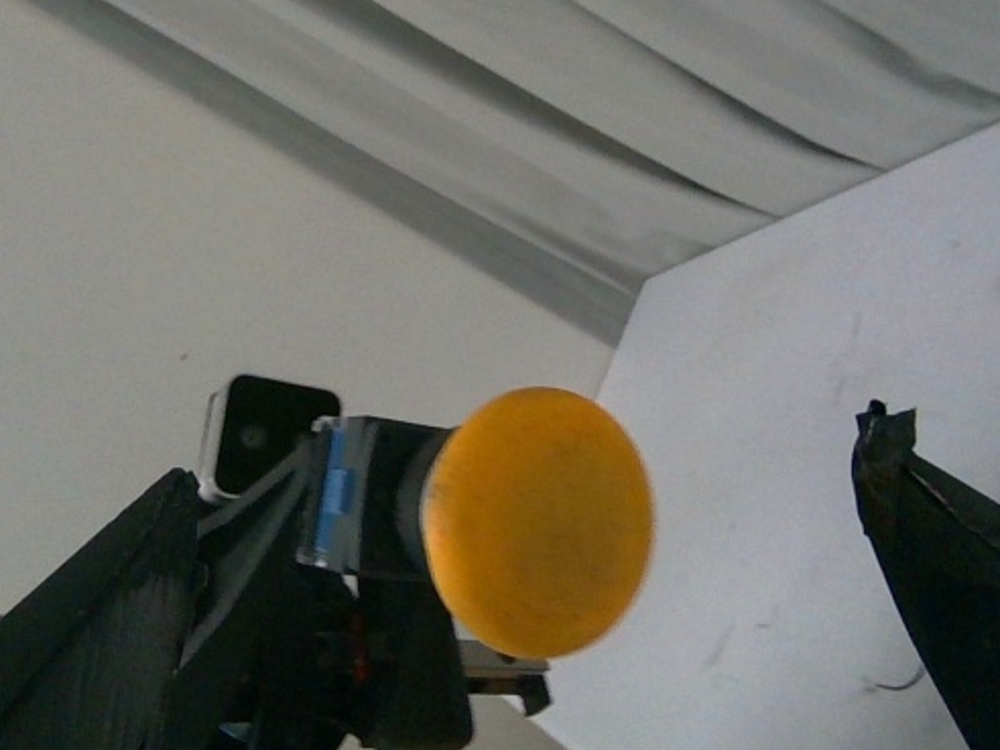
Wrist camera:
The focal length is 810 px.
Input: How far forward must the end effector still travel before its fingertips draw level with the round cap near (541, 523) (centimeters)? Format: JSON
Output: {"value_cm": 0.8}
